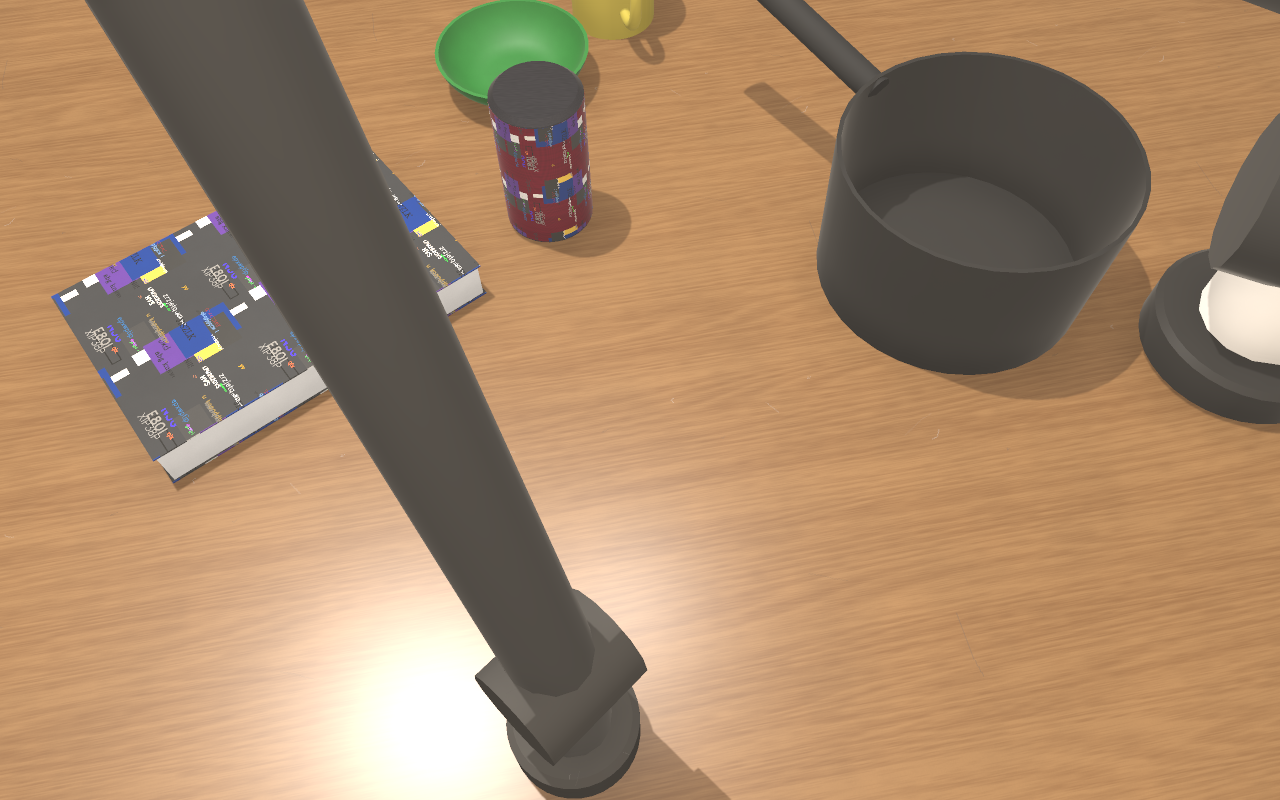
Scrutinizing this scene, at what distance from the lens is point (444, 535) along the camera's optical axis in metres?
0.343

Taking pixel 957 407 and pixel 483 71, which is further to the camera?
pixel 483 71

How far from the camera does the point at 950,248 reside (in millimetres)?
741

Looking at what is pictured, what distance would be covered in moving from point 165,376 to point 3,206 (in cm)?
26.6

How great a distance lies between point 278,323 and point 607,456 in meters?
0.245

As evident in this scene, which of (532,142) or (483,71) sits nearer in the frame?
(532,142)

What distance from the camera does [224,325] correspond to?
0.676 metres

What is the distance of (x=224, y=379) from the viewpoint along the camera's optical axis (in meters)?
0.653

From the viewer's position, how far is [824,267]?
711 mm

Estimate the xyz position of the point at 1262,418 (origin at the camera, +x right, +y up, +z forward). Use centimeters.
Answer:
(41.3, -1.2, 65.2)

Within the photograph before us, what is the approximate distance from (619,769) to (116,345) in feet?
1.448

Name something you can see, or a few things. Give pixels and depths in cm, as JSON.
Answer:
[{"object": "bowl", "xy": [507, 43], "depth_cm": 86.8}]

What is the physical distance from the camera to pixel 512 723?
469 mm

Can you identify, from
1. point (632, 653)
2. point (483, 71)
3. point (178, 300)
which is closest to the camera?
point (632, 653)

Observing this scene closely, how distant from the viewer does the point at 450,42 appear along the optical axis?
2.765 feet

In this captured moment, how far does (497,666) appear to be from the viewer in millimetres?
446

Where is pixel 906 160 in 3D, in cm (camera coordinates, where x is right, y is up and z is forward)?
(20.9, 18.7, 77.0)

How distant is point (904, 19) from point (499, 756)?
71.5cm
